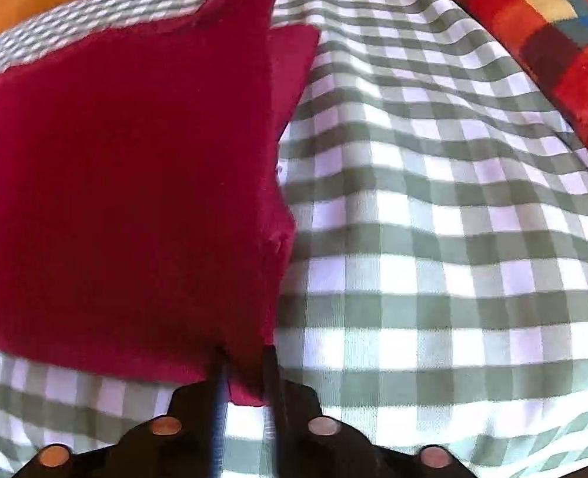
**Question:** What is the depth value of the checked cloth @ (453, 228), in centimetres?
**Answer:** ~16.0cm.

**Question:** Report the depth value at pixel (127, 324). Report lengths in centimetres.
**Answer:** ~14.1cm.

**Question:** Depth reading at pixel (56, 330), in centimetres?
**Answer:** ~14.1cm.

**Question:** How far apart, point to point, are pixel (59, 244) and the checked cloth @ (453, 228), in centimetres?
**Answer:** ~19.0cm.

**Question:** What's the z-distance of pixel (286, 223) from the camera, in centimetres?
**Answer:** ~15.9cm.

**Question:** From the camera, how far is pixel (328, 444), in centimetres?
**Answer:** ~7.1cm.

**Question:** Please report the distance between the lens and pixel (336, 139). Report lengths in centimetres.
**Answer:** ~18.4cm.

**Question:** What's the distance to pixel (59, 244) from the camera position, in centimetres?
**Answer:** ~15.4cm.

